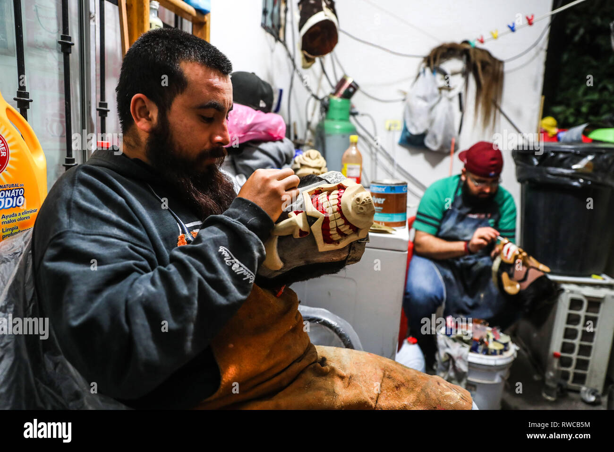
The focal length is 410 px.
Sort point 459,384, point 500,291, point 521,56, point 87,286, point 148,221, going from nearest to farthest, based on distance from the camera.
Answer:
point 87,286 < point 148,221 < point 459,384 < point 500,291 < point 521,56

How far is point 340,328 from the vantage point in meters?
1.33

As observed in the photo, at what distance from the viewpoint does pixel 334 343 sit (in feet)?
4.36

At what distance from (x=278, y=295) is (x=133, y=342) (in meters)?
0.34

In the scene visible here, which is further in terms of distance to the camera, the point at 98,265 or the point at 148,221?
the point at 148,221

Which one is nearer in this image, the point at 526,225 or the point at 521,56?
the point at 526,225

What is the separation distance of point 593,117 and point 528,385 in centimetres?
221

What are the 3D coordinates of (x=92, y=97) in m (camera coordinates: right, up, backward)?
(-0.67, 0.40, -1.28)

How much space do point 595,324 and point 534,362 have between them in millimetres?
441

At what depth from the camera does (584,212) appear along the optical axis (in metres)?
2.08

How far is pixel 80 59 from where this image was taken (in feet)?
3.96

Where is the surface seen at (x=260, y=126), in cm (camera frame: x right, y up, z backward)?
(-20, 43, -177)

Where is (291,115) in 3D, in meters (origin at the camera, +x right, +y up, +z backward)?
(-0.12, 0.85, -3.12)

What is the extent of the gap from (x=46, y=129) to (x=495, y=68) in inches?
118

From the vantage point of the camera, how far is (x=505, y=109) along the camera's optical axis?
10.4ft

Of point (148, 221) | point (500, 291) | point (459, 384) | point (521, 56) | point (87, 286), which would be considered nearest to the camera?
point (87, 286)

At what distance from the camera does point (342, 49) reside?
10.6 feet

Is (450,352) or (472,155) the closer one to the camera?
(450,352)

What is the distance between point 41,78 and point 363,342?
1403mm

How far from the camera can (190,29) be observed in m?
1.69

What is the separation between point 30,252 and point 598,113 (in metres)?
3.80

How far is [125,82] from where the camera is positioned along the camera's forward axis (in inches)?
34.9

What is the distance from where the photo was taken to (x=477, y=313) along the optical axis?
2168 millimetres
